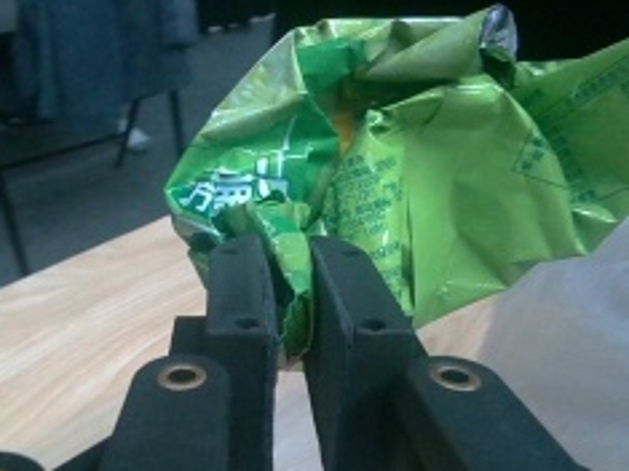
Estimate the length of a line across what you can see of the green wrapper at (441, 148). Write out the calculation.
Actual span ≈ 6.4 cm
Endpoints: (387, 20), (502, 288)
Span in pixels = √((502 − 387)² + (288 − 20)²) = 292 px
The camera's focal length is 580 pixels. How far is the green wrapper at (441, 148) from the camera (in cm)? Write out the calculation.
Depth = focal length × actual span ÷ span in pixels = 580 × 6.4 ÷ 292 = 12.7 cm
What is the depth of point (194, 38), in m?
1.070
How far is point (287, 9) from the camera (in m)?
1.536
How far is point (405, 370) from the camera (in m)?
0.076
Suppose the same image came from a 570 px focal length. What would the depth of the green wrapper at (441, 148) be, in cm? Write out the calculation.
Depth = focal length × actual span ÷ span in pixels = 570 × 6.4 ÷ 292 = 12.5 cm
